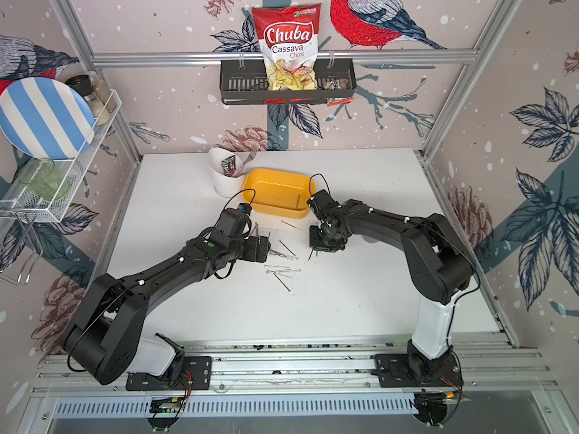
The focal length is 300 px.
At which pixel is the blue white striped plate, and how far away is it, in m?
(47, 118), 0.742 m
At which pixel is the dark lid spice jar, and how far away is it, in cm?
(83, 83), 80.9 cm
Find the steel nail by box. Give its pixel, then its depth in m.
(286, 222), 1.034 m
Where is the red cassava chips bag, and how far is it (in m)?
(288, 34), 0.814 m
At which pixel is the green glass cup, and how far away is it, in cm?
(41, 174), 70.3 cm
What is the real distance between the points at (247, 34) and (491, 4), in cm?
69.5
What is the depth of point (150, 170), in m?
1.218
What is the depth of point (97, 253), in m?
1.008
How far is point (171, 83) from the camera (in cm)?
106.6
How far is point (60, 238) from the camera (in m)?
0.845
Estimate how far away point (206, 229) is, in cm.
70.1
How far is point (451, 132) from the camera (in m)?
1.135
